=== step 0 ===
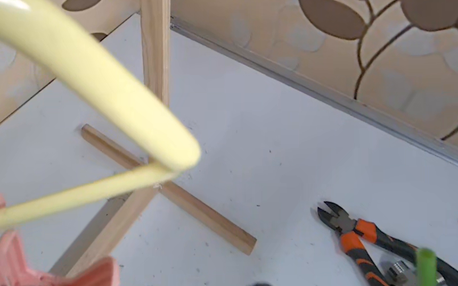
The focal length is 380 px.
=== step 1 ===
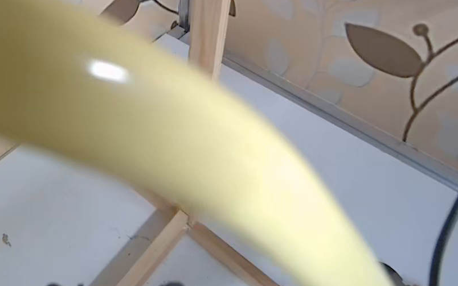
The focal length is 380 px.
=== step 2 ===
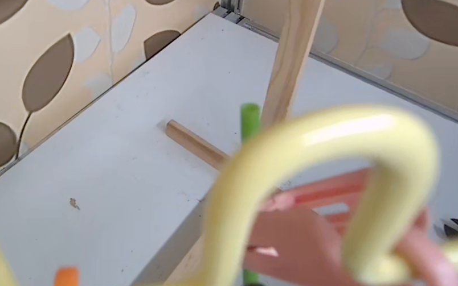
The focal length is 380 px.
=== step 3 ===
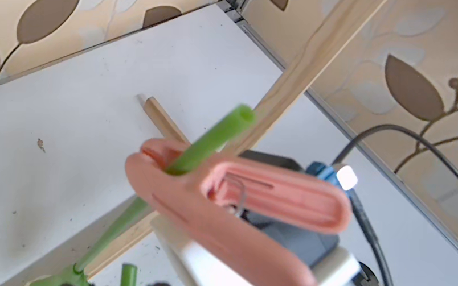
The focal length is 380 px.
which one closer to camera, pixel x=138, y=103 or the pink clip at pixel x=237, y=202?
The pink clip at pixel x=237, y=202
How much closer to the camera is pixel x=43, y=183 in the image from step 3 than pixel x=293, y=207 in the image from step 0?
0.107 meters
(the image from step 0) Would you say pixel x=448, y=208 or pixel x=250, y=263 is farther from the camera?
Pixel x=448, y=208
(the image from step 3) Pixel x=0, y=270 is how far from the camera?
0.372 meters
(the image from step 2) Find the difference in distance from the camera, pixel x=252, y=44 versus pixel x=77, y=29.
0.209 meters
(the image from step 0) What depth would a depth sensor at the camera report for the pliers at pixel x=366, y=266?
0.500 meters
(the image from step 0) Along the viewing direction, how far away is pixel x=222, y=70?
0.664 meters
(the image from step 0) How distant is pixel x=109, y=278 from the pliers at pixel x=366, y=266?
0.440 meters
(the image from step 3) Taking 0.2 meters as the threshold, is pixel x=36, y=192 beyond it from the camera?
Yep
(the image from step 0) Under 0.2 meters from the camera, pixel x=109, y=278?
Yep
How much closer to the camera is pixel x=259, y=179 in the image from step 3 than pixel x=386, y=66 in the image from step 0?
0.541 meters
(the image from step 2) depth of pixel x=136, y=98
0.582 meters
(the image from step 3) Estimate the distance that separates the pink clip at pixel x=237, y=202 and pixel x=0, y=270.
0.357 meters
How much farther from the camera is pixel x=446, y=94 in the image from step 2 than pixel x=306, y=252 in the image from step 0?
0.207 meters
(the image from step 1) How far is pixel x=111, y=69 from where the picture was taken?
0.050 meters
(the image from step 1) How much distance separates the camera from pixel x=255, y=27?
0.721 meters
